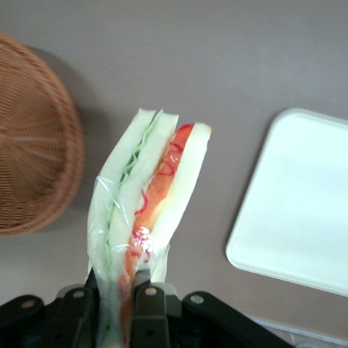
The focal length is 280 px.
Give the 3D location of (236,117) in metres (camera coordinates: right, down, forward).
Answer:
(0.090, -0.082, 0.414)

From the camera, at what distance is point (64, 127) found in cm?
40.5

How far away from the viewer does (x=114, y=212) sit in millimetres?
130

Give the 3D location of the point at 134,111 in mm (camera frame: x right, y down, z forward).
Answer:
(-58, -92, 412)

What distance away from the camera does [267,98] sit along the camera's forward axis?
0.405 meters

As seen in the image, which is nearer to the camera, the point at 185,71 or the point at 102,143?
the point at 185,71

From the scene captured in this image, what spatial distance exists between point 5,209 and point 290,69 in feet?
1.574

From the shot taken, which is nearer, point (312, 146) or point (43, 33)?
point (43, 33)

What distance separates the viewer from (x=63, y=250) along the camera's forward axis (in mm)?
484

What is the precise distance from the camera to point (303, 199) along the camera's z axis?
44.7 cm

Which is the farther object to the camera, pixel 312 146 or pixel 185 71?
pixel 312 146

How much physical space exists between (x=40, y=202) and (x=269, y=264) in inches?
15.41

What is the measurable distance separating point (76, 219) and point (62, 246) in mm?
63

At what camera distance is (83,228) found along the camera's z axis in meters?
0.469

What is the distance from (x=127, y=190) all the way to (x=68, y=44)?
1.116ft

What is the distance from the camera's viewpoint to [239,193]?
44.8cm

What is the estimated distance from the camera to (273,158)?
16.81 inches

